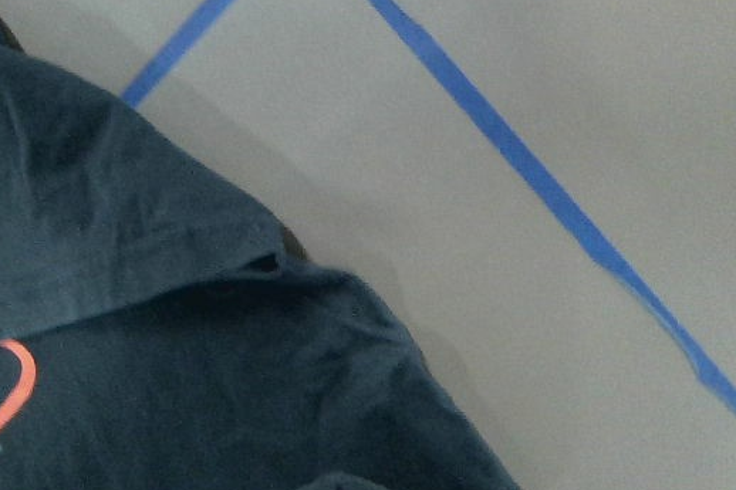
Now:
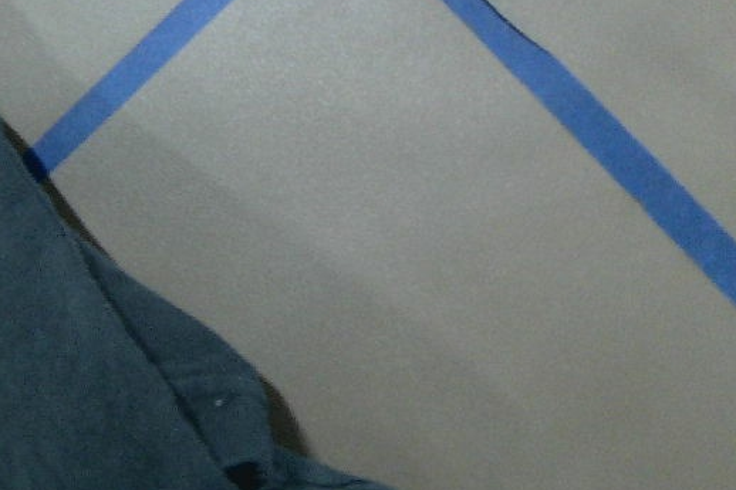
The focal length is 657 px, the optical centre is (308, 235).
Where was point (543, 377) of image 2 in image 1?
[417, 211]
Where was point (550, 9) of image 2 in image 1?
[424, 1]
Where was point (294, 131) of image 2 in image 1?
[280, 75]
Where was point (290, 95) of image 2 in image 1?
[277, 54]
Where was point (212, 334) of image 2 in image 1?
[239, 194]
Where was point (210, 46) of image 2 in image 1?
[228, 23]
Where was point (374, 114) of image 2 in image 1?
[325, 65]
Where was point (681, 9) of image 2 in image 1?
[497, 1]
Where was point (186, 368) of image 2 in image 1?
[226, 212]
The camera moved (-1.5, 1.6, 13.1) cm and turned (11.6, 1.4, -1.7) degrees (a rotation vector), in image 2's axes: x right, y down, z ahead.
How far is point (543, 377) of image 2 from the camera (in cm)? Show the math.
In image 1: (417, 211)
Lens distortion: small
With the camera's turn undone = (417, 211) rotated by (-11.6, -1.4, 1.7) degrees = (401, 348)
Disparity in x = 401 - 543 = -142 px
Pixels from centre = 401 - 308 = 93 px
Depth = (focal length × move right - pixels from centre × move ahead) / disparity = (657 × (-1.5) - 93 × 13.1) / (-142) = (-985.5 - 1218.3) / (-142) = -2203.8 / (-142) = 15.5 cm
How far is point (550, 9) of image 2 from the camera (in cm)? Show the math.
In image 1: (424, 1)
Lens distortion: small
With the camera's turn undone = (424, 1) rotated by (-11.6, -1.4, 1.7) degrees = (407, 146)
Disparity in x = 407 - 550 = -143 px
Pixels from centre = 407 - 308 = 99 px
Depth = (focal length × move right - pixels from centre × move ahead) / disparity = (657 × (-1.5) - 99 × 13.1) / (-143) = (-985.5 - 1296.9) / (-143) = -2282.4 / (-143) = 16.0 cm
